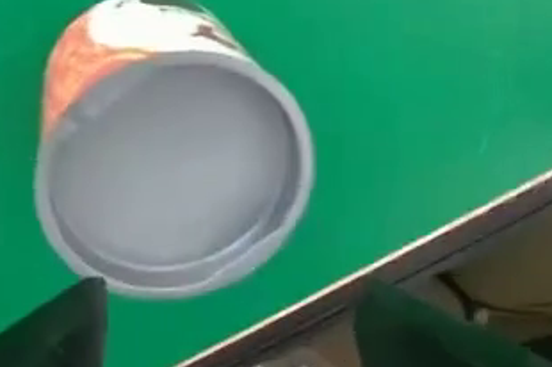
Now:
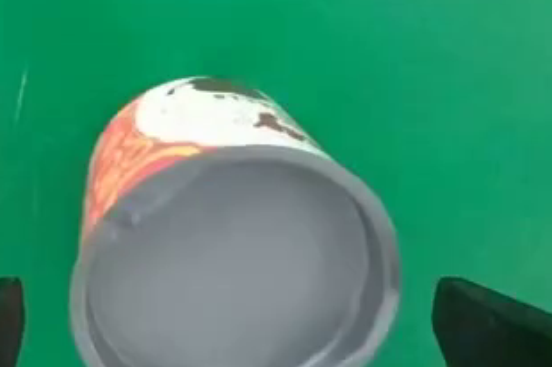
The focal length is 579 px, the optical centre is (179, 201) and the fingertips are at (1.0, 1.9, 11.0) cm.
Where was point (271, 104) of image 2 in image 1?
[210, 17]
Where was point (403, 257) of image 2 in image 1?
[317, 156]
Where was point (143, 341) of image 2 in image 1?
[97, 223]
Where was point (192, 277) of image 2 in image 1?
[140, 168]
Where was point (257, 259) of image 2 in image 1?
[194, 152]
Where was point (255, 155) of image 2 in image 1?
[194, 61]
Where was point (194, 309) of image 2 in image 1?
[142, 196]
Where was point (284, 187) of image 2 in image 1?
[217, 89]
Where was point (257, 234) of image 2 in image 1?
[194, 130]
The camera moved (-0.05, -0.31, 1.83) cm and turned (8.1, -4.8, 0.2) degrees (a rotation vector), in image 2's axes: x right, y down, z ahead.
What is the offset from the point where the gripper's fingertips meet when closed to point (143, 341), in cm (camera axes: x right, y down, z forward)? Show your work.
In image 1: (97, 223)
Lens distortion: small
Corrected for the turn = (97, 223) rotated by (-8.1, 4.8, -0.2) degrees = (145, 306)
Shift in y = 306 − 341 = -35 px
Pixels from centre = 306 − 201 = 105 px
Depth = (focal length × move down − pixels from centre × move ahead) ÷ shift = (579 × (-0.31) − 105 × 1.83) ÷ (-35) = (-179.49 − 192.15) ÷ (-35) = -371.64 ÷ (-35) = 10.6 cm
Right of the camera = (x − centre x) × depth ÷ focal length = (143 − 179) × 10.6 ÷ 579 = -0.7 cm
Down from the camera = (y − centre y) × depth ÷ focal length = (341 − 201) × 10.6 ÷ 579 = 2.6 cm
Offset = (right, down, depth) − fingertips = (-0.7, 2.6, 10.6) − (1.0, 1.9, 11.0) = (-1.7, 0.7, -0.4) cm
Is that point where the fingertips would close? yes
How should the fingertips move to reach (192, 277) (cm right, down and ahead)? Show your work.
In image 1: (140, 168)
Lens distortion: small
Corrected for the turn = (140, 168) rotated by (-8.1, 4.8, -0.2) degrees = (189, 250)
Shift in y = 250 − 277 = -27 px
Pixels from centre = 250 − 201 = 49 px
Depth = (focal length × move down − pixels from centre × move ahead) ÷ shift = (579 × (-0.31) − 49 × 1.83) ÷ (-27) = (-179.49 − 89.67) ÷ (-27) = -269.16 ÷ (-27) = 10.0 cm
Right of the camera = (x − centre x) × depth ÷ focal length = (192 − 179) × 10.0 ÷ 579 = 0.2 cm
Down from the camera = (y − centre y) × depth ÷ focal length = (277 − 201) × 10.0 ÷ 579 = 1.3 cm
Offset = (right, down, depth) − fingertips = (0.2, 1.3, 10.0) − (1.0, 1.9, 11.0) = (-0.8, -0.6, -1.0) cm
Is that point where the fingertips would close? yes
